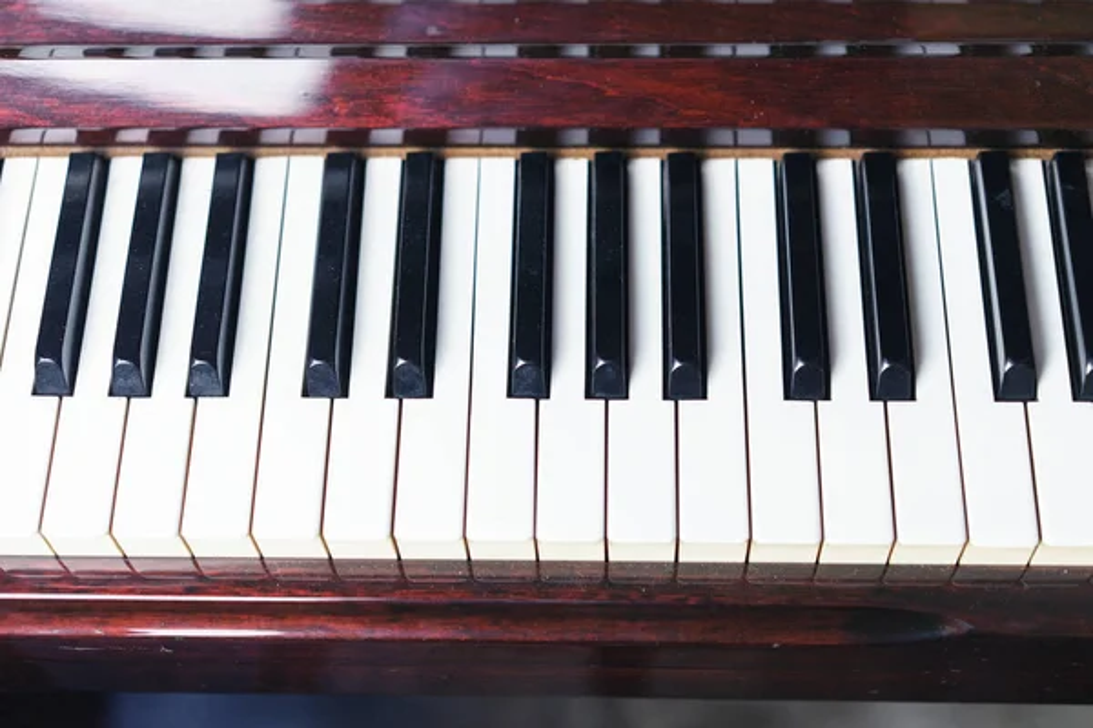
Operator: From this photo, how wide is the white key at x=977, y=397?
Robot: 0.8 inches
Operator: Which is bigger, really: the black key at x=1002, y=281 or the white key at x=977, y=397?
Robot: The white key
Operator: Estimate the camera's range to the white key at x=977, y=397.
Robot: 27.8 inches
